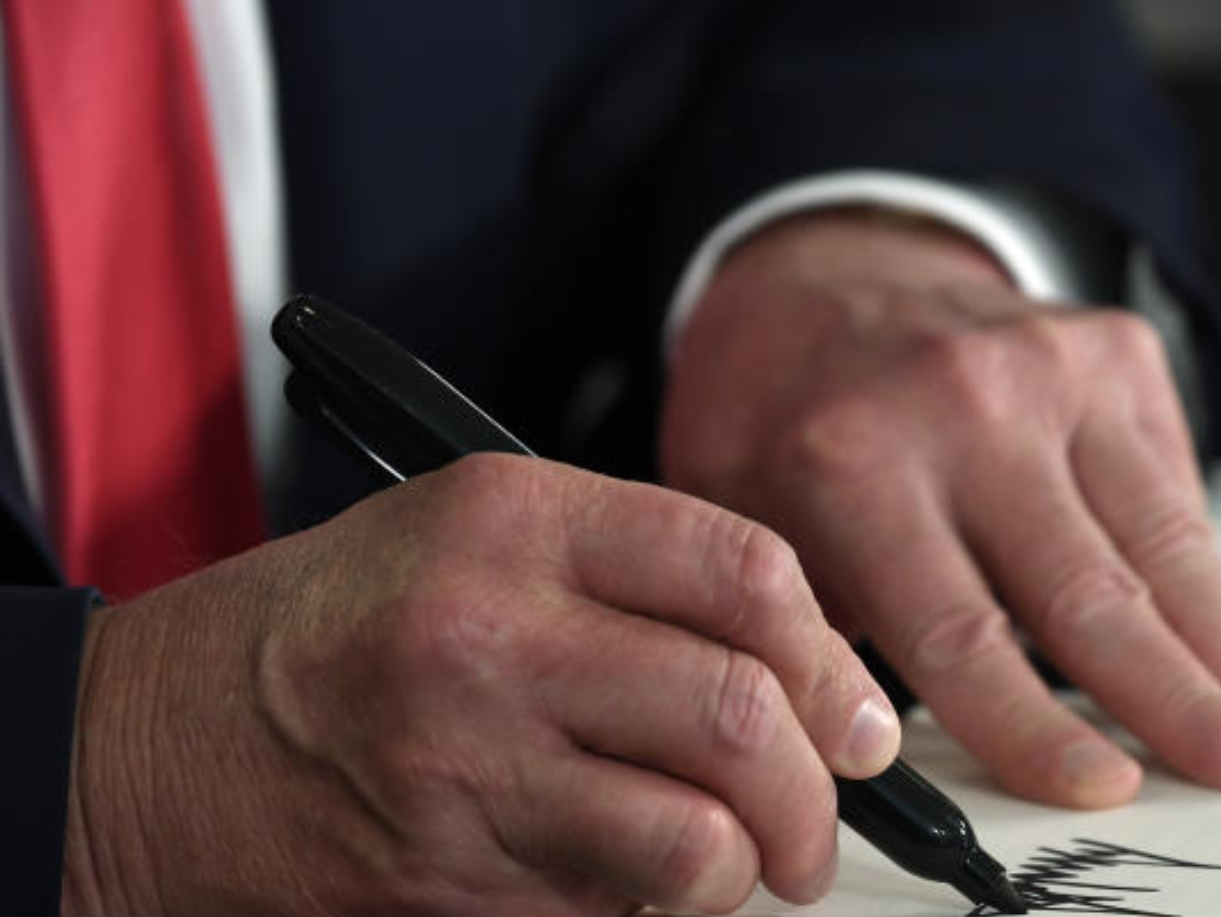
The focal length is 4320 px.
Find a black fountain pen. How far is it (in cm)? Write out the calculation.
Pixel: (453, 426)
Endpoints: (275, 316), (1023, 913)
Size in the image = √((1023 − 275)² + (913 − 316)²) = 957 px
Actual size ≈ 15.1 cm
Distance from the camera = focal length × actual size / size in the image = 4320 × 15.1 / 957 = 68.2 cm
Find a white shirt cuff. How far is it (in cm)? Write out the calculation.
Pixel: (906, 197)
Endpoints: (705, 238), (1039, 225)
Size in the image = √((1039 − 705)² + (238 − 225)²) = 334 px
Actual size ≈ 7.0 cm
Distance from the camera = focal length × actual size / size in the image = 4320 × 7.0 / 334 = 90.5 cm
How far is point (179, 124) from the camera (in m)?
0.866
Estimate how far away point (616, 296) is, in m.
1.001
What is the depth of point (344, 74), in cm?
91.2
